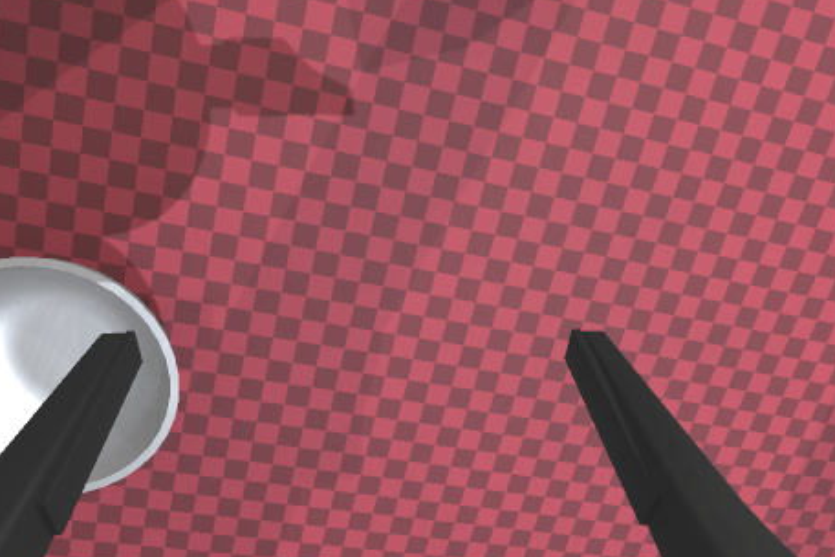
> do i go right to grab the bowl at <21, 352>?
no
> How far should you strafe to line up with the surface at <583, 539>?
I need to move sideways to line up with the surface at <583, 539>, and the move is 10.4 centimetres right.
> Determine the displacement, expressed in the gripper frame, that brings the fingertips to the surface at <381, 424>.
To land the fingertips on the surface at <381, 424>, translate the gripper 0.9 centimetres right, 11.7 centimetres down and 8.1 centimetres forward.
> Tell me how far into the scene the bowl at <21, 352> sits, measured from the camera.
Looking through the camera, the bowl at <21, 352> is about 20.6 centimetres away.
> how far ahead of the gripper tips is the surface at <583, 539> along its axis
Measured along the approach axis, the fingertips are short of the surface at <583, 539> by 6.9 centimetres.
> Report the bowl at <21, 352>'s offset above or below the gripper's aim line in the gripper's own frame.
The up/down offset of the bowl at <21, 352> from the tool axis, in the gripper frame, is 7.1 centimetres down.
> in the cam frame, jaws up or down toward the surface at <583, 539>
To be aimed dead at the surface at <583, 539>, I should move in my camera view down.
